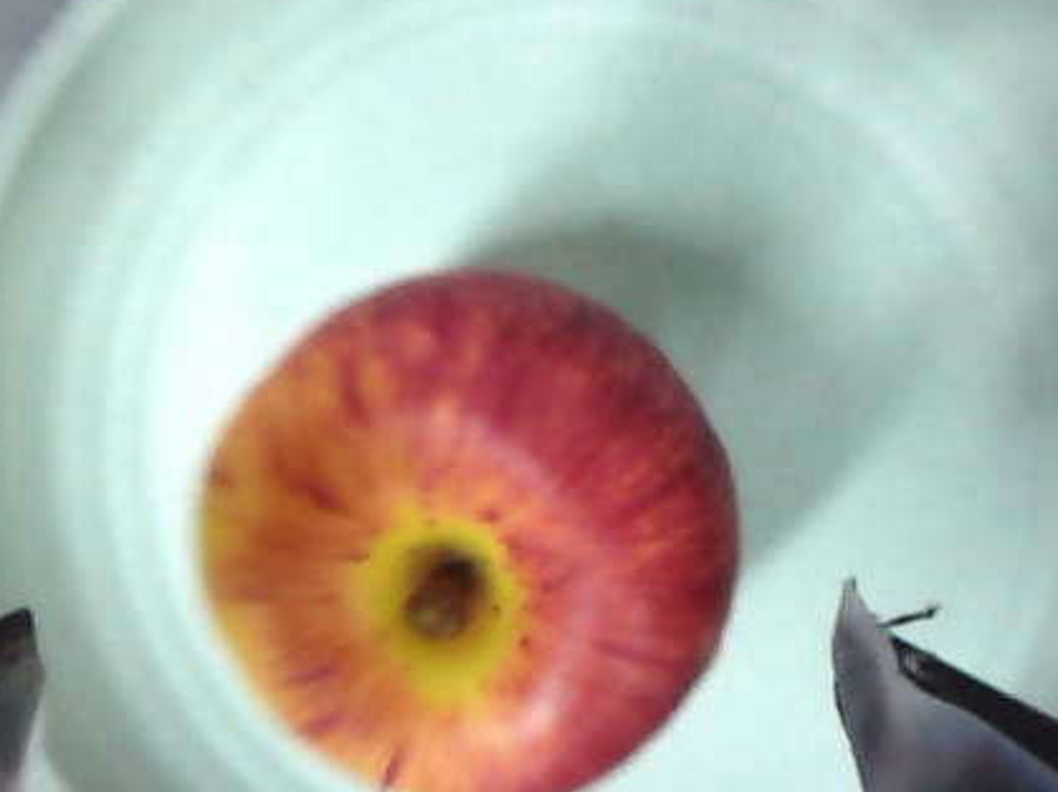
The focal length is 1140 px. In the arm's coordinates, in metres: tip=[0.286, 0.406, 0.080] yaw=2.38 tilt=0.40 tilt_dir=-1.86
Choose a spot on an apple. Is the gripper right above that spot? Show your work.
Apple: at (472, 535)
Going straight down, the gripper lands at: (449, 644)
Gap right in the image ≈ 0.004 m
Gap up in the image ≈ 0.013 m
Image right, in the arm's axes = (cos(yaw), sin(yaw)) = (cos(2.38), sin(2.38)) = (-0.724, 0.690)
Image up, in the arm's axes = (-sin(yaw), cos(yaw)) = (-0.690, -0.724)
Move = gap right × image right + gap up × image up = 0.004 × (-0.724, 0.690) + 0.013 × (-0.690, -0.724) = (-0.012, -0.007) m
Goal = tip + move = (0.286, 0.406) + (-0.012, -0.007) = (0.274, 0.399) m
Distance to move = √((-0.012)² + (-0.007)²) = 0.014 m
Lined up (within 0.02 m)? 0.014 < 0.02, so yes
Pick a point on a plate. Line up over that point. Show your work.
Plate: at (130, 277)
Going straight down, the gripper lands at: (449, 644)
Gap right in the image ≈ -0.070 m
Gap up in the image ≈ 0.050 m
Image right, in the arm's axes = (cos(yaw), sin(yaw)) = (cos(2.38), sin(2.38)) = (-0.724, 0.690)
Image up, in the arm's axes = (-sin(yaw), cos(yaw)) = (-0.690, -0.724)
Move = gap right × image right + gap up × image up = -0.070 × (-0.724, 0.690) + 0.050 × (-0.690, -0.724) = (0.016, -0.085) m
Goal = tip + move = (0.286, 0.406) + (0.016, -0.085) = (0.302, 0.321) m
Distance to move = √(0.016² + (-0.085)²) = 0.086 m
Lined up before the move (within 0.02 m)? 0.086 ≥ 0.02, so no
